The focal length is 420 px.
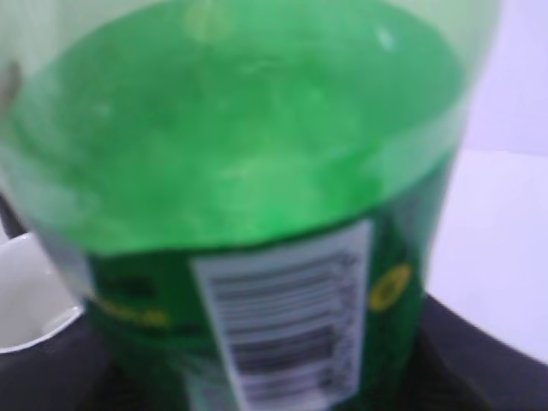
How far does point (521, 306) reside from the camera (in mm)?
307

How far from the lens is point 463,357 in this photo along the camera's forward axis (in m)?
0.07

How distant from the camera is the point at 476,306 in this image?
0.31 m

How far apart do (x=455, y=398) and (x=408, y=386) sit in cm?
2.1

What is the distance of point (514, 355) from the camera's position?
0.222 feet

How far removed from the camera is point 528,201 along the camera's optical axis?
385 millimetres

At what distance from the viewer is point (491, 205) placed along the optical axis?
1.262 feet

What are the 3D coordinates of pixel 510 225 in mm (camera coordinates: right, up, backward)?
(203, -31, -367)

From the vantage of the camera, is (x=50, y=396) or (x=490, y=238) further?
(x=490, y=238)

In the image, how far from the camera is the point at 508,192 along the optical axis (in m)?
0.40

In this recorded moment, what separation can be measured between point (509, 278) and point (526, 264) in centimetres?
2.3

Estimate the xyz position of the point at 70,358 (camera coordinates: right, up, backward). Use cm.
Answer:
(-3.3, -2.7, -6.9)

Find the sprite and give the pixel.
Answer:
(258, 197)

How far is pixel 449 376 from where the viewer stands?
0.203 ft

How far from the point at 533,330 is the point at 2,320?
0.37m

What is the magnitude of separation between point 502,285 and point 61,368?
0.33 meters
